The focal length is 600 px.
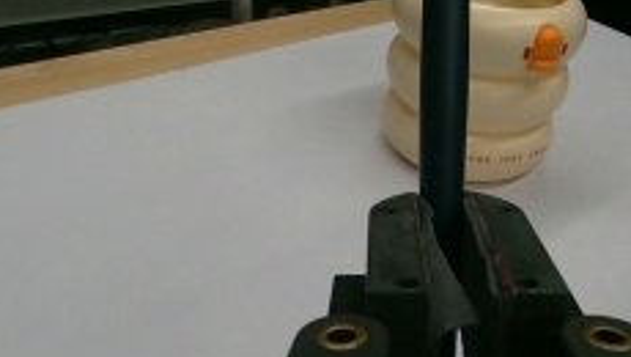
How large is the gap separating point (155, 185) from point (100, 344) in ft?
0.343

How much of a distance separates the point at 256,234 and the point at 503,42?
0.149 metres

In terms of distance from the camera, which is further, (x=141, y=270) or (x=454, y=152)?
(x=141, y=270)

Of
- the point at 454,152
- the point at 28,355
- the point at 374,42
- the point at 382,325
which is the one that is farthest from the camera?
the point at 374,42

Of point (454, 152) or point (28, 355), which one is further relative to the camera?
point (28, 355)

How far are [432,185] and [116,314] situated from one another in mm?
194

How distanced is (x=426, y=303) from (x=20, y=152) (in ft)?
1.061

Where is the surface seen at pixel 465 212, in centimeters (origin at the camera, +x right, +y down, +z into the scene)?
(2.3, 0.5, 8.9)

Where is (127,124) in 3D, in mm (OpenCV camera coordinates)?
(-110, -31, 370)

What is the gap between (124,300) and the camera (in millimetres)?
255

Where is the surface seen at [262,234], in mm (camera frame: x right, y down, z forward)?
(-25, 28, 292)

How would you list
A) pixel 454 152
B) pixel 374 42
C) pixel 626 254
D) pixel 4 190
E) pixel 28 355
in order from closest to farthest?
pixel 454 152
pixel 28 355
pixel 626 254
pixel 4 190
pixel 374 42

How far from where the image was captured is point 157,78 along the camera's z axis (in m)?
0.424

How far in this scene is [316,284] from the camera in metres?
0.266

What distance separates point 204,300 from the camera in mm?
256

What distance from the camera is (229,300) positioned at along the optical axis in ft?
0.842

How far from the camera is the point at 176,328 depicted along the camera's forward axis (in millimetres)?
244

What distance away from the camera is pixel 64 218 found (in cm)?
29.7

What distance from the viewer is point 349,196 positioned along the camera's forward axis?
1.052 feet

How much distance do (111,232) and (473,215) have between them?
0.236m

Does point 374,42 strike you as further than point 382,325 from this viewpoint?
Yes

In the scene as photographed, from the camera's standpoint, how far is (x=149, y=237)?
28.8 cm

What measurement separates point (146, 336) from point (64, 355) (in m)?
0.030
